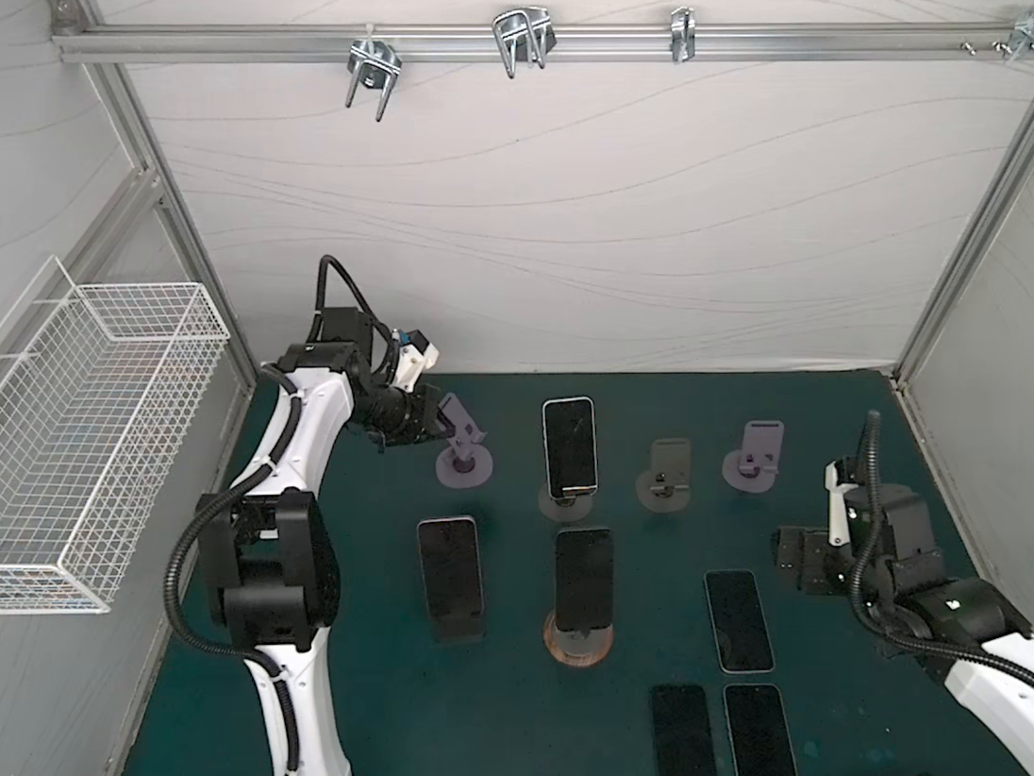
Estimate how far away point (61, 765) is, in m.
0.781
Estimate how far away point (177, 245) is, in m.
1.033
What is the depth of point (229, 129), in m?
0.922
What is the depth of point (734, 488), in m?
1.093
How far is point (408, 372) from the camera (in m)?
0.890
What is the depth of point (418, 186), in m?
0.998
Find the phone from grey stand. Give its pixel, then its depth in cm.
(758, 728), 84.2 cm
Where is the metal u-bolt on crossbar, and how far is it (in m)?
(522, 35), 0.794 m
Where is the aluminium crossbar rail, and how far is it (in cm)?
(74, 42), 79.1 cm
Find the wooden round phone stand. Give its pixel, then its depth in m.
(575, 649), 0.911 m
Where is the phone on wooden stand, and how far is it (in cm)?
(584, 554), 82.5 cm
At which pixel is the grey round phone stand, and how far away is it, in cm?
(663, 486), 104.1 cm
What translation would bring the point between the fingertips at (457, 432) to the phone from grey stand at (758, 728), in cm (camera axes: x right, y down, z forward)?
38.4, 36.1, -10.9
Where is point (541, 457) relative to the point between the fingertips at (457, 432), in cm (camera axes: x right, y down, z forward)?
11.5, 3.5, 3.9
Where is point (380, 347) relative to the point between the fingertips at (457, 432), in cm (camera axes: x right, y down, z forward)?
-8.4, -10.6, -8.5
